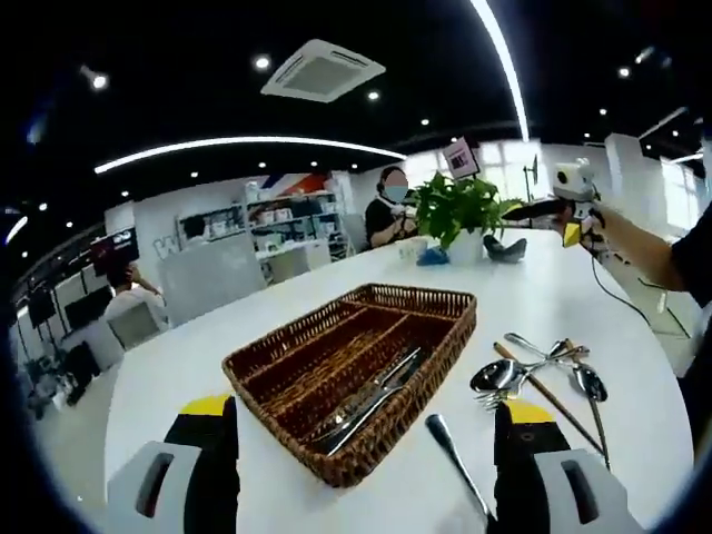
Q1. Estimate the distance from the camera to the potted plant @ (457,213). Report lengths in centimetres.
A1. 64.7 centimetres.

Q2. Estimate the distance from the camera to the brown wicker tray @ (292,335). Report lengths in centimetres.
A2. 38.2 centimetres.

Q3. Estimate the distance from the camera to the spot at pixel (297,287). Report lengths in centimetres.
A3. 81.9 centimetres.

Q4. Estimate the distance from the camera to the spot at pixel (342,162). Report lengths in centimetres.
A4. 547.2 centimetres.

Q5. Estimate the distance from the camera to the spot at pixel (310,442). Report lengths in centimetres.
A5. 19.8 centimetres.

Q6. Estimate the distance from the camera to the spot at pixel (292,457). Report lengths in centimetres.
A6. 18.3 centimetres.

